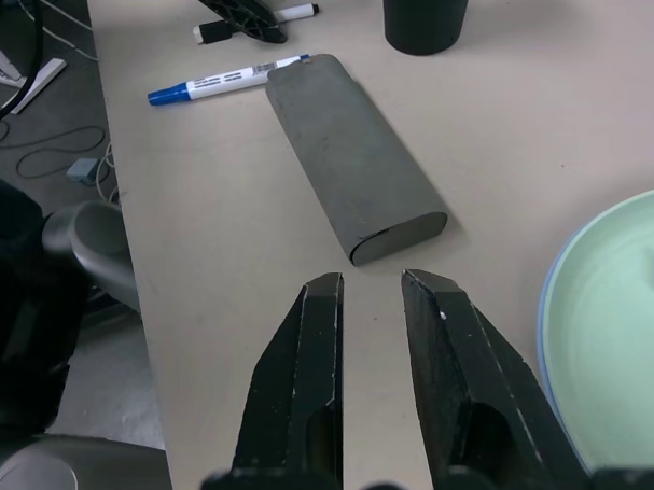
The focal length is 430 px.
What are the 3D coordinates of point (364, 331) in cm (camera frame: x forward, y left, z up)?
(10.8, -1.0, -2.2)

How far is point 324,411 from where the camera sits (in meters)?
0.049

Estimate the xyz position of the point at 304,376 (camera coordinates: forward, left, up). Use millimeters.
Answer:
(53, 3, -17)

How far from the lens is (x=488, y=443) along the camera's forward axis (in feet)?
0.166

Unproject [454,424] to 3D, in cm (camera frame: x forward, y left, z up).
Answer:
(5.4, -1.6, -2.3)

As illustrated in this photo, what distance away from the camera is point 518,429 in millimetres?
48

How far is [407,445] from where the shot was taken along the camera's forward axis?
0.079m

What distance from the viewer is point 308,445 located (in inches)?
1.83

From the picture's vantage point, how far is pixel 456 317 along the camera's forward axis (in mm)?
61

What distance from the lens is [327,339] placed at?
5.8 centimetres

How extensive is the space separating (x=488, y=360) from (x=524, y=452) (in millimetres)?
12

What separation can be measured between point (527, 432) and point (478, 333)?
0.048 ft

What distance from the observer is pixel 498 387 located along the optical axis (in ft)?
0.170

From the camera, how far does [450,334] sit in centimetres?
5.9
